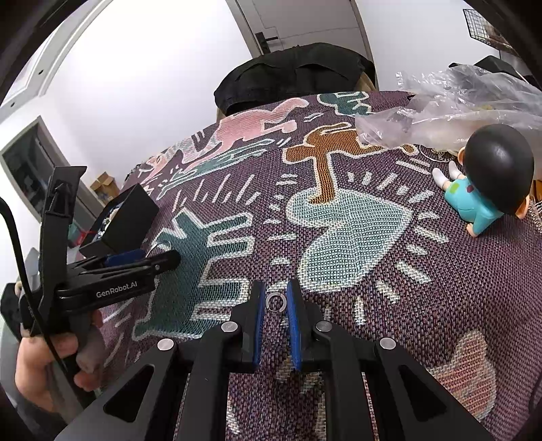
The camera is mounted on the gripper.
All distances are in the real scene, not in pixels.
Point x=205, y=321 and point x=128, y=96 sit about 2157 millimeters from each other.
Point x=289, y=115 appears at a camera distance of 370 millimeters.
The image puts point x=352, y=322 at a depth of 112 millimeters.
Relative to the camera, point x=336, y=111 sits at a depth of 333 millimeters.
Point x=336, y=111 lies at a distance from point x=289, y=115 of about 95 millimeters.
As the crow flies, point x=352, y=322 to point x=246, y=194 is 181 millimeters.
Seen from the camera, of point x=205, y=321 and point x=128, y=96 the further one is point x=128, y=96.
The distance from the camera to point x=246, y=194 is 241 millimeters.
